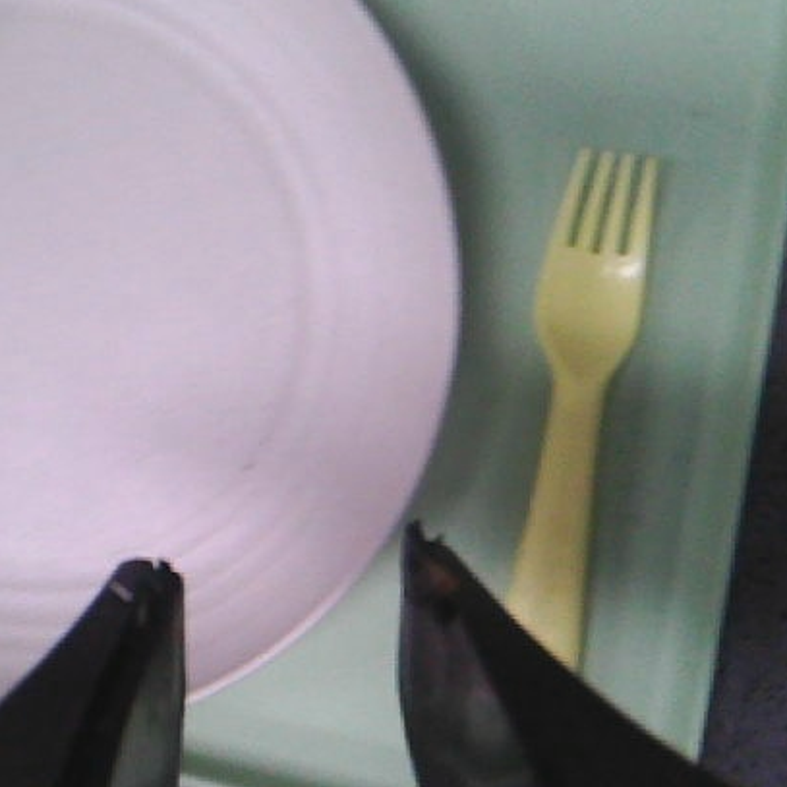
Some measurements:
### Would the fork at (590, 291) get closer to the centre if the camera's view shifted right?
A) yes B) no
A) yes

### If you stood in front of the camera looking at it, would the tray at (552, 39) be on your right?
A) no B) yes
A) no

